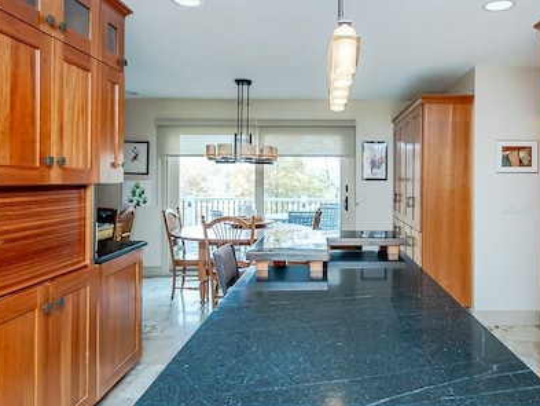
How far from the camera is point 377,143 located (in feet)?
17.4

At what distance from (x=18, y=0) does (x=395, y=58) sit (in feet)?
9.12

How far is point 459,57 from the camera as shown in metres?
3.44

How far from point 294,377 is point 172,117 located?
5103 millimetres

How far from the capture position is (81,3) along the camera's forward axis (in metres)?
2.26

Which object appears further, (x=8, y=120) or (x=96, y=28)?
(x=96, y=28)

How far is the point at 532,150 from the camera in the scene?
357 cm

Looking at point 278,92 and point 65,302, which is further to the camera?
point 278,92

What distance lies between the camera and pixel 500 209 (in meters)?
3.63

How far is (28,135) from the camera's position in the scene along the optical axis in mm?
1879

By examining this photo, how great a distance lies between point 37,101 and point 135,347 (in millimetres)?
1776

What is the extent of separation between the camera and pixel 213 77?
445 cm

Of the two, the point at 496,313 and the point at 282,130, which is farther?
the point at 282,130

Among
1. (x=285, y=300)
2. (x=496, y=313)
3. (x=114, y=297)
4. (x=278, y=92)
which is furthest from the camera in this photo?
(x=278, y=92)

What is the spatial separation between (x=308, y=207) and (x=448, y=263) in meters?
2.13

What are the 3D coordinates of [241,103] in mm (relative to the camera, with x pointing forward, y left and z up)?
(5401, 352, 1282)

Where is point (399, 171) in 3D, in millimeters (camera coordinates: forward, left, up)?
(4970, -1604, 391)

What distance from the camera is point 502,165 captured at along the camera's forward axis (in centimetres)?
360

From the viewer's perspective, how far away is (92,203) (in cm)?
242

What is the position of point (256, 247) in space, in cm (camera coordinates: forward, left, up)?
(213, 6, -22)

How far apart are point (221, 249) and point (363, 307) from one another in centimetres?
97

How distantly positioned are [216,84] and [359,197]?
2.26 m

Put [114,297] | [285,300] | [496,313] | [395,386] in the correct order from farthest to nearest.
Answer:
[496,313] → [114,297] → [285,300] → [395,386]
